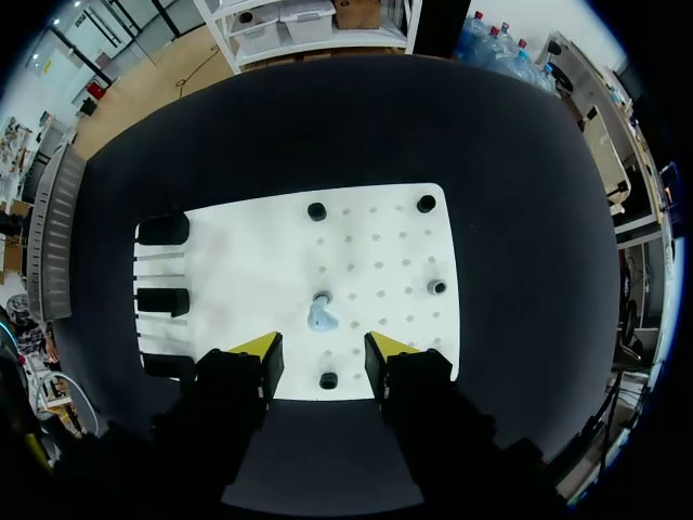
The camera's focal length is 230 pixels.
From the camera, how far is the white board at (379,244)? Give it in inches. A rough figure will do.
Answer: ~6 in
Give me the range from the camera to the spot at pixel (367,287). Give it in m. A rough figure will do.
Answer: ~0.16 m
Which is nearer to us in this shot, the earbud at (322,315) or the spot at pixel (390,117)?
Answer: the earbud at (322,315)
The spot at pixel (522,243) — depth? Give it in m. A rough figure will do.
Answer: ~0.15 m
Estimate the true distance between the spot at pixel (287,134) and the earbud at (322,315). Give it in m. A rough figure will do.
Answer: ~0.16 m
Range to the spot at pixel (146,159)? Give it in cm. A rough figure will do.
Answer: ~20 cm
